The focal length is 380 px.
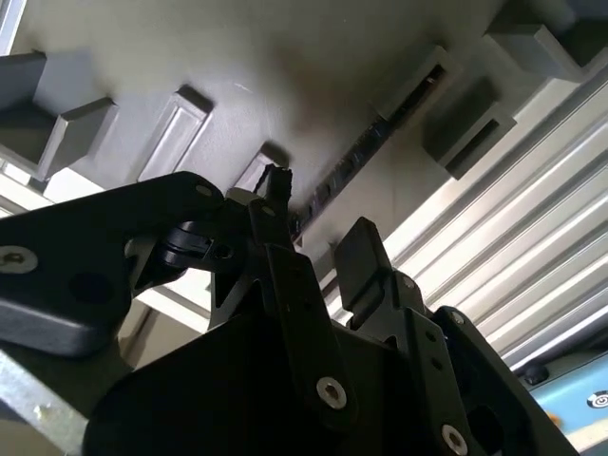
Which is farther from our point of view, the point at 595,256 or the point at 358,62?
the point at 595,256

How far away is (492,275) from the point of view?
24.1 cm

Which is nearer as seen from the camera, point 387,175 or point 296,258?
point 296,258

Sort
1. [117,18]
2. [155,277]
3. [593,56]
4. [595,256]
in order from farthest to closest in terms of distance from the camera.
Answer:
1. [595,256]
2. [117,18]
3. [593,56]
4. [155,277]

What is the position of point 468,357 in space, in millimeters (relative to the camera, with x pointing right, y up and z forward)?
(44, -34, 98)

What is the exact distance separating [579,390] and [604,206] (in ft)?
0.412

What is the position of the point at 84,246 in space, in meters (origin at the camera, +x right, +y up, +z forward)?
(-0.042, -0.004, 0.071)

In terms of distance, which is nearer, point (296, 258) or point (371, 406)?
point (371, 406)

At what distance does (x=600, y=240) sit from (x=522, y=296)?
0.057 metres

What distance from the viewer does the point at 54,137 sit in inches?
5.99

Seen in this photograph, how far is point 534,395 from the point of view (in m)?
0.256

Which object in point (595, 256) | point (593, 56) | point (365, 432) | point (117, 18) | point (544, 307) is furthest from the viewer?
point (544, 307)

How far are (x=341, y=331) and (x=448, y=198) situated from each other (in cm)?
15.3

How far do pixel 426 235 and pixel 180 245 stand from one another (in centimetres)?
16.8

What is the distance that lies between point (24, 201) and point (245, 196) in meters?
0.171

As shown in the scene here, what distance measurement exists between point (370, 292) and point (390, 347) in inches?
1.24

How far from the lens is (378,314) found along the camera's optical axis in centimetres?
11.3

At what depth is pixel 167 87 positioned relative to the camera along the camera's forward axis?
178mm

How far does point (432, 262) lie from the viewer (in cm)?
23.6

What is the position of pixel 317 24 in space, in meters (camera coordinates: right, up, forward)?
(0.007, 0.090, 0.165)

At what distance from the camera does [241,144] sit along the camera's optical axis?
19.1 centimetres

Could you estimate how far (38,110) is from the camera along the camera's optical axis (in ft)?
0.599

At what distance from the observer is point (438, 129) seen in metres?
0.187
